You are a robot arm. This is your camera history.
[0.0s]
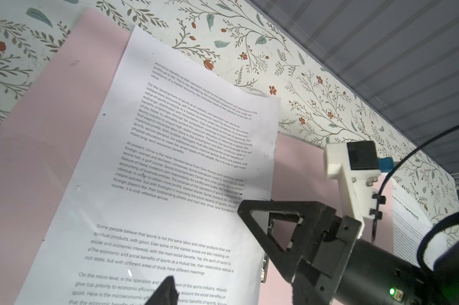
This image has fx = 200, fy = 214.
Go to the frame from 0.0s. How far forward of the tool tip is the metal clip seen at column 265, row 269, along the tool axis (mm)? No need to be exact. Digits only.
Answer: 114
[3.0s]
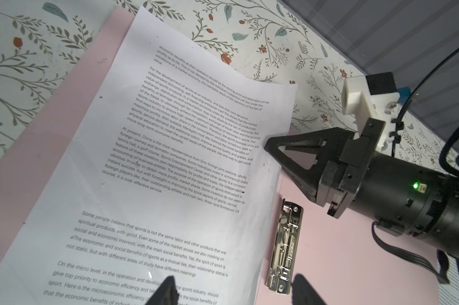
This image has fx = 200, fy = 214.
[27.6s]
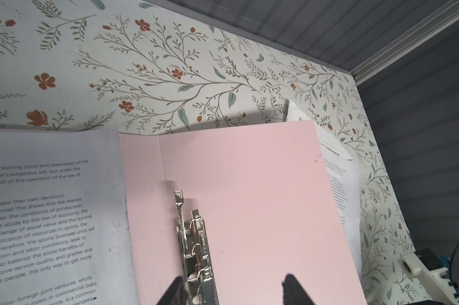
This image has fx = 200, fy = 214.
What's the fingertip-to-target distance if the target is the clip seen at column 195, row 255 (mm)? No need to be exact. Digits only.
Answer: 141
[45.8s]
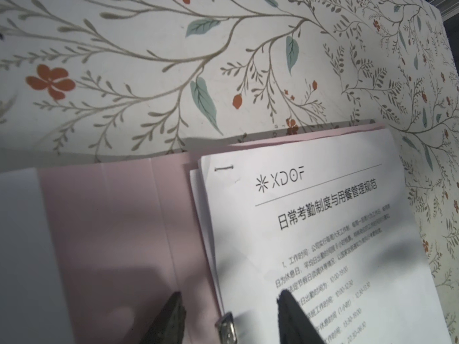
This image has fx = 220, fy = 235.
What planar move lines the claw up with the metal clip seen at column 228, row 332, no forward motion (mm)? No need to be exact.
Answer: right: 0, down: 22
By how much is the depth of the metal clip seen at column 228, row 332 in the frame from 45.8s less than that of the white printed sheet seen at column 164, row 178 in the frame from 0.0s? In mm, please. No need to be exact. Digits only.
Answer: 120
